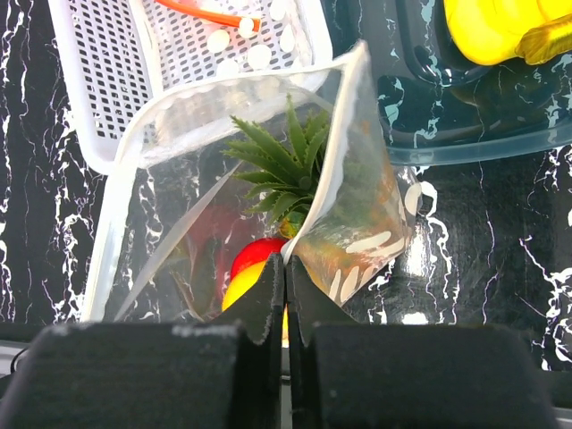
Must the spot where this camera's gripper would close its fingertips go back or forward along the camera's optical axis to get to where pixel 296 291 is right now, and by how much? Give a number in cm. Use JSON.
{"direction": "back", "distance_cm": 4.9}

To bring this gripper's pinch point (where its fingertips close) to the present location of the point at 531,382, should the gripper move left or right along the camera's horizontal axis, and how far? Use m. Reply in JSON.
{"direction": "right", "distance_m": 0.023}

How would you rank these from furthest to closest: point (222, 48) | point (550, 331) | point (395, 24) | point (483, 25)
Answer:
point (222, 48)
point (395, 24)
point (550, 331)
point (483, 25)

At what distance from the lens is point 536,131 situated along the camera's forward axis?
326 mm

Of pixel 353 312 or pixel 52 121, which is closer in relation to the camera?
pixel 353 312

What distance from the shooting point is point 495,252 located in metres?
0.334

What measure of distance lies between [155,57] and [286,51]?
176 millimetres

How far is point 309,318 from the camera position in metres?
0.082

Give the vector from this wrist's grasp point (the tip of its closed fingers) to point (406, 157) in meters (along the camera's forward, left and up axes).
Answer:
(0.210, -0.122, 0.082)

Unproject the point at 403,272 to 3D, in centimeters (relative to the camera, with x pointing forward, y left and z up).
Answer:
(35.8, -11.7, -5.5)

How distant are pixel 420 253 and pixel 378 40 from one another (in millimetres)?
229

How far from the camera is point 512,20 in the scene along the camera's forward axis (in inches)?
11.26

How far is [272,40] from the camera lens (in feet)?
1.302

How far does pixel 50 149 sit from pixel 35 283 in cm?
19.7

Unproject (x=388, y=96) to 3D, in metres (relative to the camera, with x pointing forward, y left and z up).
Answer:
(0.366, -0.104, 0.127)

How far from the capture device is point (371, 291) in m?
0.367

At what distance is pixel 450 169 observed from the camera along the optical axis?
0.347m

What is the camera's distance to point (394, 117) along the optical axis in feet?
1.193

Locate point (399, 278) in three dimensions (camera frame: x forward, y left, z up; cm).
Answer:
(35.9, -11.3, -6.2)

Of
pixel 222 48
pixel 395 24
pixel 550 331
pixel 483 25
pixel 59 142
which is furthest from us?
pixel 59 142

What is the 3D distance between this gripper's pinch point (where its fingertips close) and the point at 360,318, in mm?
249

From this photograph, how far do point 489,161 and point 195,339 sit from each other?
0.371m

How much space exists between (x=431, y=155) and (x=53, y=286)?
1.732ft

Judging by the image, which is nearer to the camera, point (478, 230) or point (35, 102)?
point (478, 230)

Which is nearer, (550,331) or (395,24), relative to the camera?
(550,331)

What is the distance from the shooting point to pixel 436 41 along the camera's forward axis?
13.89 inches

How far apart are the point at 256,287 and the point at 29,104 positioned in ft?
1.944
